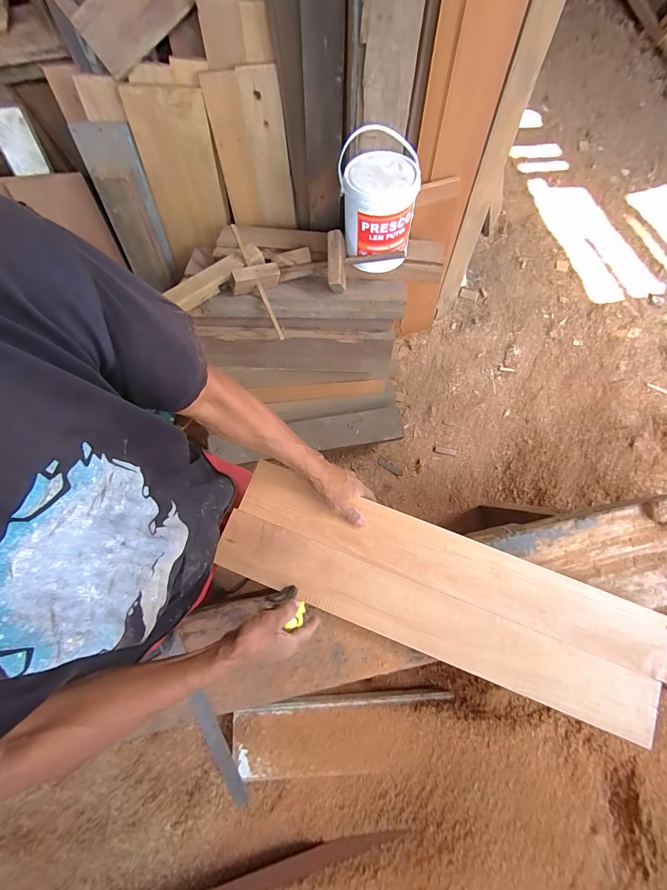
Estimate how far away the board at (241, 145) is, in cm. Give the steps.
Edge pixels: (237, 66), (260, 226)
True size ≈ 46.0 cm
Size in the image = sqrt((260 - 237)^2 + (226 - 66)^2) = 162 px
Focal length ≈ 350 px
Depth = focal length * true size / size in the image = 350 * 46.0 / 162 = 99.4 cm
